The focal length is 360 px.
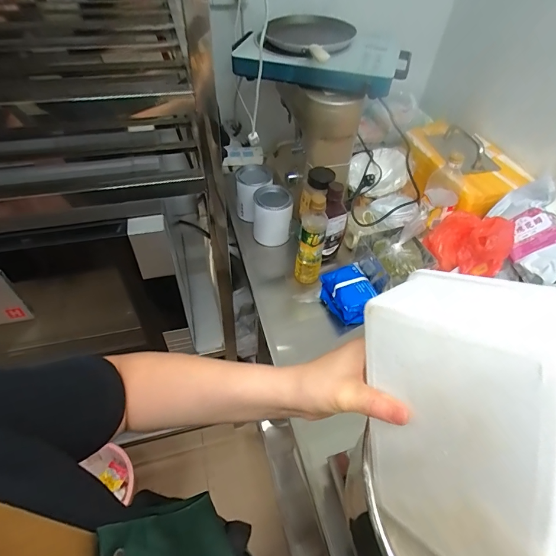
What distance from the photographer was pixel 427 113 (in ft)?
3.834

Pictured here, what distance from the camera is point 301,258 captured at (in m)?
0.819

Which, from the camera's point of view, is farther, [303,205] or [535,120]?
[535,120]

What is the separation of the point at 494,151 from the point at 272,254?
0.669m

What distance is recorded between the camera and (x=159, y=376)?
0.377m

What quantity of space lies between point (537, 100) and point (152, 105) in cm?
106.7

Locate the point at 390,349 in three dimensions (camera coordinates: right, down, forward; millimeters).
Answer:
(85, 54, 272)

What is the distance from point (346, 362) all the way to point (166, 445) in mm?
1281

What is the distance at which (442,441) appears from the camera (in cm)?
25.0

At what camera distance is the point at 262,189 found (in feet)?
3.049

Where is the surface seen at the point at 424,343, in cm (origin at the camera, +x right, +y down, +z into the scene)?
(9.8, 4.4, 24.2)

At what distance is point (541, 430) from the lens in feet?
0.618

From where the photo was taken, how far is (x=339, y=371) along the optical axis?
12.46 inches

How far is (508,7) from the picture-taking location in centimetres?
93.9

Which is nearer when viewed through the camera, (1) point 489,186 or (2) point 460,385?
(2) point 460,385

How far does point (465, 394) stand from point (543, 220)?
713 mm

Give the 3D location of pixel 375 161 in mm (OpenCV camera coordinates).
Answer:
(277, -333, 1024)

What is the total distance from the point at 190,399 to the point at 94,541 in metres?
0.156

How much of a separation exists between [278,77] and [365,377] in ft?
2.401

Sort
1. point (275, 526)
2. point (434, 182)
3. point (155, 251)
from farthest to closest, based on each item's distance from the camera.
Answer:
point (275, 526), point (434, 182), point (155, 251)

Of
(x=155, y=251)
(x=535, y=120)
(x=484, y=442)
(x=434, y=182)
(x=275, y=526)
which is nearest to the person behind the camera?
(x=484, y=442)

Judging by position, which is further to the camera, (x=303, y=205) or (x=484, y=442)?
(x=303, y=205)

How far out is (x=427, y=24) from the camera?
106.8cm
